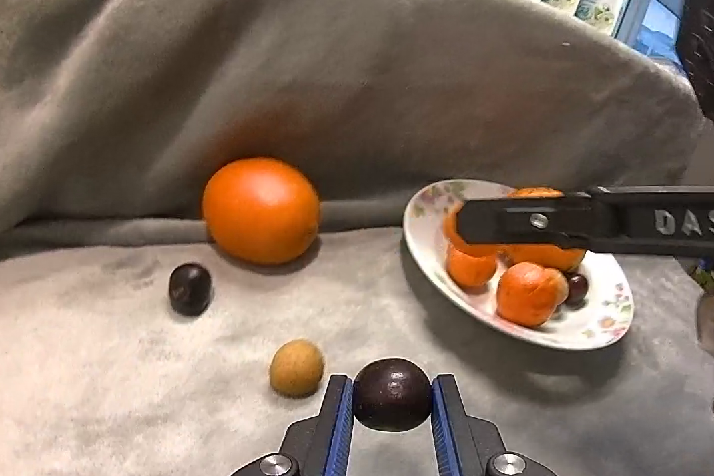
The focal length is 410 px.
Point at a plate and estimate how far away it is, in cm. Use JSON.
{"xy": [591, 328], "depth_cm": 24.8}
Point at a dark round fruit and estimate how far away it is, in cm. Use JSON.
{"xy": [392, 393], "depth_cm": 11.2}
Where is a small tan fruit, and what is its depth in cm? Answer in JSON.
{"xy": [296, 366], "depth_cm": 18.1}
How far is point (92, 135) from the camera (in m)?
0.172
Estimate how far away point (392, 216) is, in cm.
31.5
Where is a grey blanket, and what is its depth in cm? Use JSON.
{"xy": [267, 71], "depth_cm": 20.1}
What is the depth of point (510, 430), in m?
0.200
